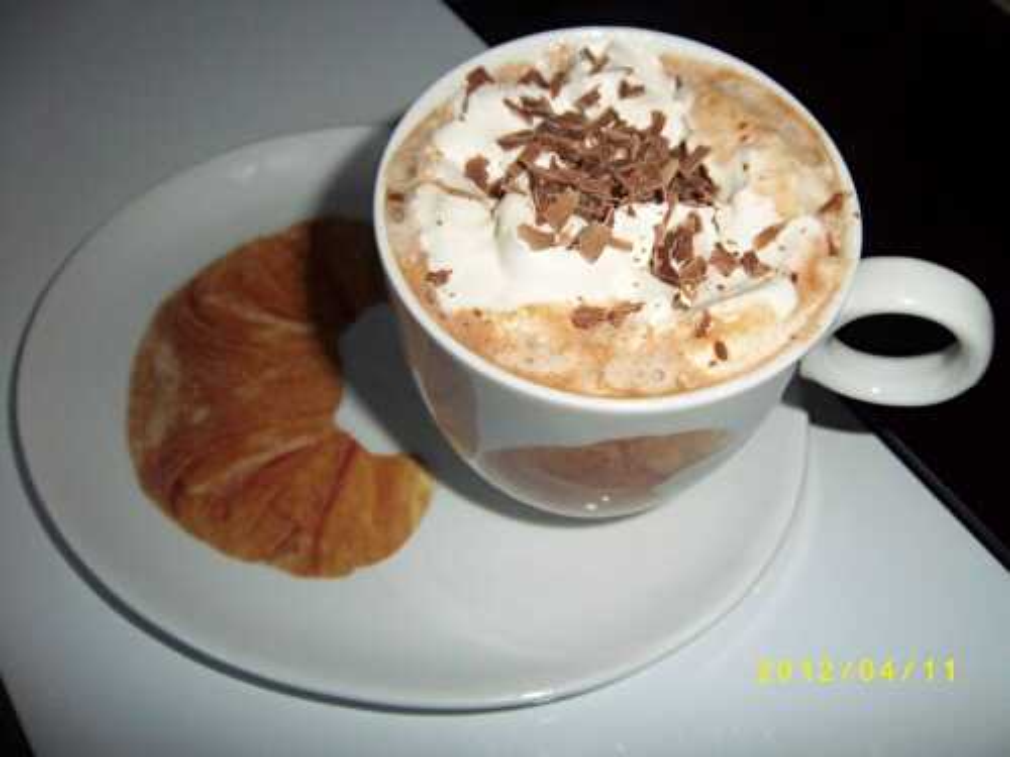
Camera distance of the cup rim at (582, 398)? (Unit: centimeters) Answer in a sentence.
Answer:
From the viewpoint of this photo, the cup rim at (582, 398) is 26.2 cm away.
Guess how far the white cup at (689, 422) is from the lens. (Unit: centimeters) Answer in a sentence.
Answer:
The white cup at (689, 422) lies at roughly 27.0 cm from the camera.
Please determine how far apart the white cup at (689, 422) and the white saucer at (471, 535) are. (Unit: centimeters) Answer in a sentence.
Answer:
The actual distance between the white cup at (689, 422) and the white saucer at (471, 535) is close to 7.3 cm.
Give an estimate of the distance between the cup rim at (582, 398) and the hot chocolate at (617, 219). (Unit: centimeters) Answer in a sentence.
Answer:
distance from the cup rim at (582, 398) to the hot chocolate at (617, 219) is roughly 4.1 cm
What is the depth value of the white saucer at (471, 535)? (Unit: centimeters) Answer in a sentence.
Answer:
The image puts the white saucer at (471, 535) at a depth of 32.3 cm.
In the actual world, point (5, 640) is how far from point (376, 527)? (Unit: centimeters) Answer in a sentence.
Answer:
Measured point to point, point (5, 640) and point (376, 527) are 8.2 cm apart.
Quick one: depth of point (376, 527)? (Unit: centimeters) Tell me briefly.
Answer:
The z-distance from the camera to point (376, 527) is 32.0 cm.
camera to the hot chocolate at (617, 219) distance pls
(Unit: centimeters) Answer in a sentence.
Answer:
Looking through the camera, the hot chocolate at (617, 219) is about 28.2 cm away.
